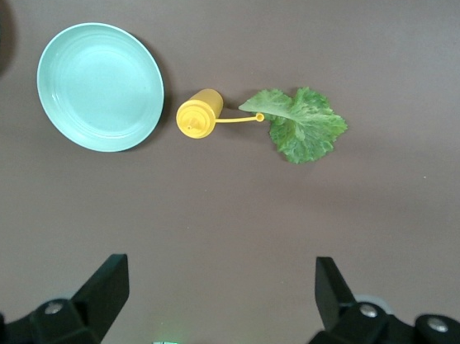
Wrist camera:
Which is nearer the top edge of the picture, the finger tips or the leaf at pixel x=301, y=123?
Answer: The leaf at pixel x=301, y=123
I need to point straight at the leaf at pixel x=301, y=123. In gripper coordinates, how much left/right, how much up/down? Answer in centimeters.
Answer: Right 10.3 centimeters, then up 5.8 centimeters
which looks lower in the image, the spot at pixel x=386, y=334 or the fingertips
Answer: The spot at pixel x=386, y=334
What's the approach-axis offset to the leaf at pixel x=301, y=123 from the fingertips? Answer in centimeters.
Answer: ~35.0 centimeters
